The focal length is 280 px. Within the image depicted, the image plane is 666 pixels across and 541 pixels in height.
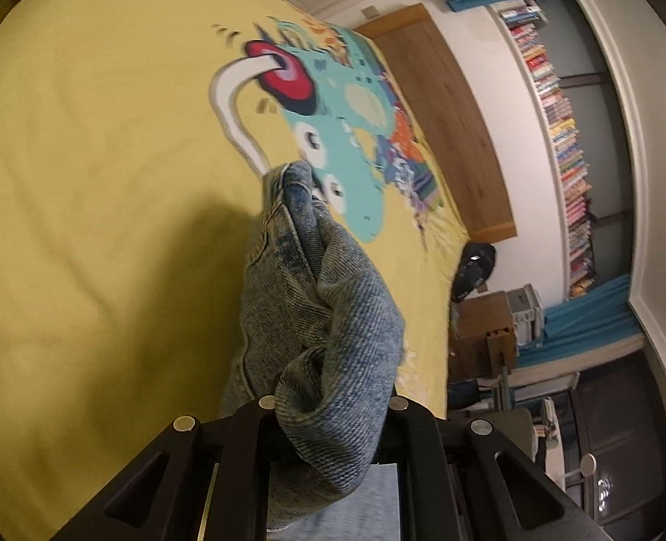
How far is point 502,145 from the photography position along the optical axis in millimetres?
1305

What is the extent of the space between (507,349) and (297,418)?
1.955 m

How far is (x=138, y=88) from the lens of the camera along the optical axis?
0.167 metres

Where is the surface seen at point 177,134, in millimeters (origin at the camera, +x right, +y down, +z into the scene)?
(-140, -123, 203)

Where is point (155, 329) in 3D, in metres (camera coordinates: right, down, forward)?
(-0.118, 0.039, 0.157)

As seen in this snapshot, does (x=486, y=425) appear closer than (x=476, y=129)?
Yes

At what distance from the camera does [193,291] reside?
192 mm

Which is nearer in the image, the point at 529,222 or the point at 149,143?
the point at 149,143

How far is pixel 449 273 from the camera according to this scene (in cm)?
134.3

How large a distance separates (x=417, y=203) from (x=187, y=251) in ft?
3.386

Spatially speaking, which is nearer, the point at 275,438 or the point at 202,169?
the point at 275,438

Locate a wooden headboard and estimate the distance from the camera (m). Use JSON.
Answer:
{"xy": [458, 120], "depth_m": 1.286}

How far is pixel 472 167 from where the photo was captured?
1.403 m

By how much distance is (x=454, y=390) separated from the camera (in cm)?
165.2

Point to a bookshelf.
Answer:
(562, 137)

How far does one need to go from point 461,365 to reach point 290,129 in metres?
1.912

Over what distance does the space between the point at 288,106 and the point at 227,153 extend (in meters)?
0.191

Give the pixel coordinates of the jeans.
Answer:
(325, 324)

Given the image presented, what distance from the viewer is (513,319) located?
159.0cm

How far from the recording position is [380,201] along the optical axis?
2.148 ft
